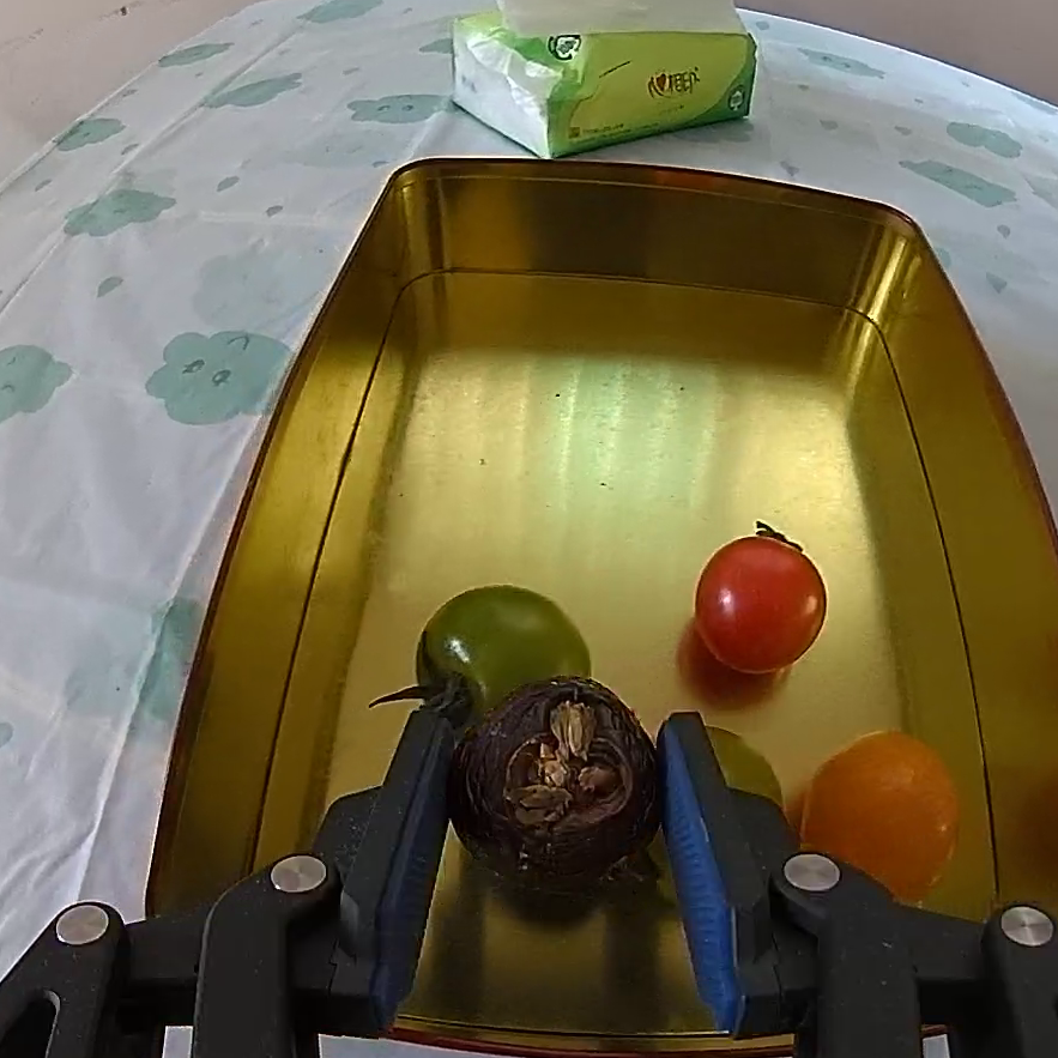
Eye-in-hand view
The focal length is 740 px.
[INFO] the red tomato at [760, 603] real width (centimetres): 3
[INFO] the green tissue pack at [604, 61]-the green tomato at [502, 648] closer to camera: green tomato
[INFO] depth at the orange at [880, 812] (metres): 0.13
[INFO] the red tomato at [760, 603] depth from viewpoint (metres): 0.16
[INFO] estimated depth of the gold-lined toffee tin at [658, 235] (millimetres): 236
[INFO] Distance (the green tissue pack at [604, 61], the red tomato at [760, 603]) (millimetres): 262
